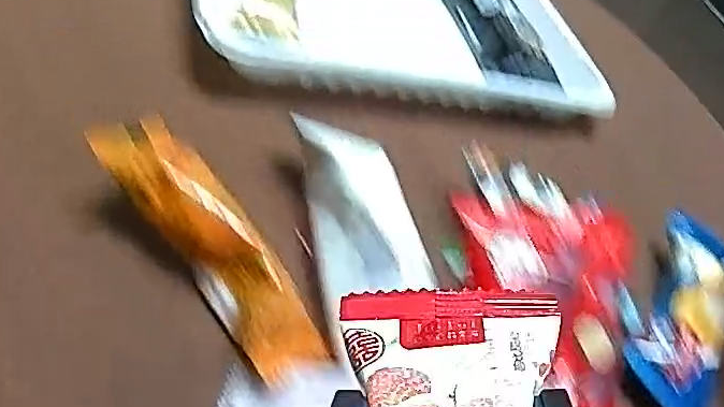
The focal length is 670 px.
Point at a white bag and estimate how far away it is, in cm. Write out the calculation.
Pixel: (363, 209)
Edge pixels: (308, 233), (411, 213)
Span in the image = √((411 - 308)² + (233 - 213)²) = 105 px
Physical span ≈ 4.6 cm
Distance from the camera = focal length · physical span / span in the image = 670 · 4.6 / 105 = 29.4 cm
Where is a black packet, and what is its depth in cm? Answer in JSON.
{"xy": [497, 39], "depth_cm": 47.3}
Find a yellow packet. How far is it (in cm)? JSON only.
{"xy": [264, 4], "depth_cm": 37.7}
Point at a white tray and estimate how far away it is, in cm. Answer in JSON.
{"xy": [363, 17], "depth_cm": 43.9}
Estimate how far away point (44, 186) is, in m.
0.253
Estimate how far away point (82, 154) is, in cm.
27.3
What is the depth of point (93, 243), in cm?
24.9
